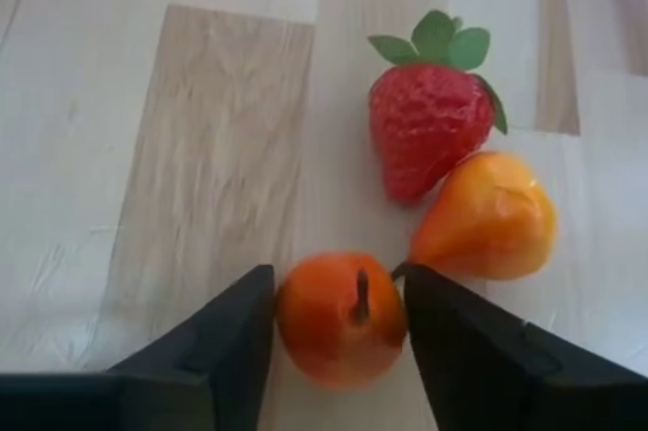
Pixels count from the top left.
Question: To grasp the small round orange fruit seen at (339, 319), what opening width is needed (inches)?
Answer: 1.1 inches

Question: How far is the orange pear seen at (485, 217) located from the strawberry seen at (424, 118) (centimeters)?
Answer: 2.7 centimeters

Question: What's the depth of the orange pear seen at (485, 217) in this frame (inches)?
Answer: 3.8 inches

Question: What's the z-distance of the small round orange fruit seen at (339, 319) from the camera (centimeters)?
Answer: 9.1 centimeters

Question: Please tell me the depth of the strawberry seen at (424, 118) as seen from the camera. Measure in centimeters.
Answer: 10.6 centimeters

